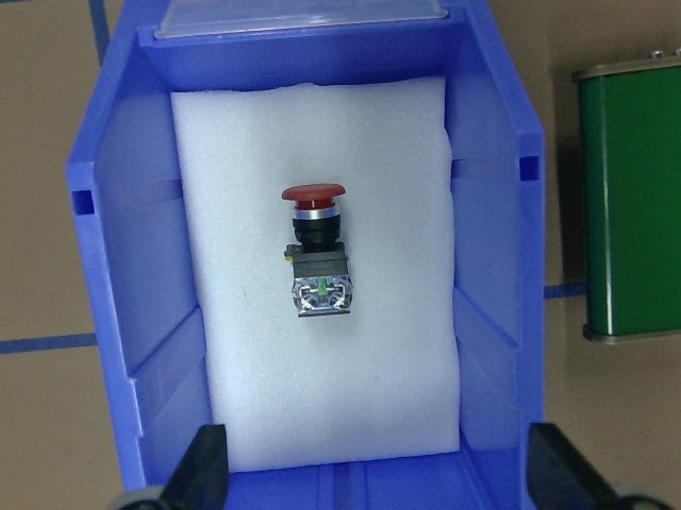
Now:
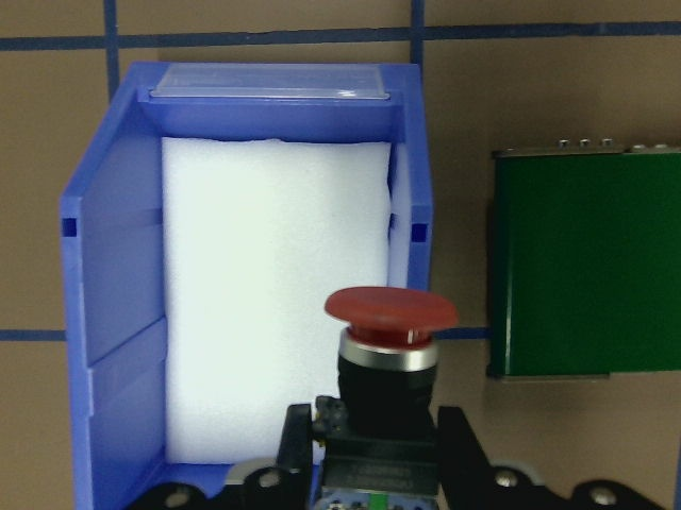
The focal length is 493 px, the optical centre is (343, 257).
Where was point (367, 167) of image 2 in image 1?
[420, 107]
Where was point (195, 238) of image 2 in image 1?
[223, 212]
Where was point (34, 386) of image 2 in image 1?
[54, 402]
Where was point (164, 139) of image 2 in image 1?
[174, 95]
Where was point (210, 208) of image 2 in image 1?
[237, 175]
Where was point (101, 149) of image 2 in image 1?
[106, 106]
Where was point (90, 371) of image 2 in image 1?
[133, 381]
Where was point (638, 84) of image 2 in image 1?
out of view
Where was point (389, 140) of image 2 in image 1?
[443, 73]
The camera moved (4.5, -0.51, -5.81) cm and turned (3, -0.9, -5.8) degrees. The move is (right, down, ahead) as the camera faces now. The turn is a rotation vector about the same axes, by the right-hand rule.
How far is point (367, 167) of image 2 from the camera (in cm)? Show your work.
Same point in image 1: (420, 107)
Lens distortion: small
Corrected for the turn = (420, 107) rotated by (-3, 0.9, 5.8) degrees = (440, 143)
Parallax in x = 440 − 367 = 73 px
Pixels from centre = 440 − 343 = 97 px
Depth = (focal length × move right − pixels from centre × move ahead) / parallax = (493 × 4.5 − 97 × (-5.81)) / 73 = (2218.5 − (-563.57)) / 73 = 2782.07 / 73 = 38.1 cm
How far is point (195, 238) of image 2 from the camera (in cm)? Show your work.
Same point in image 1: (223, 212)
Lens distortion: small
Corrected for the turn = (223, 212) rotated by (-3, 0.9, 5.8) degrees = (235, 227)
Parallax in x = 235 − 195 = 40 px
Pixels from centre = 235 − 343 = -108 px
Depth = (focal length × move right − pixels from centre × move ahead) / parallax = (493 × 4.5 − (-108) × (-5.81)) / 40 = (2218.5 − 627.48) / 40 = 1591.02 / 40 = 39.8 cm
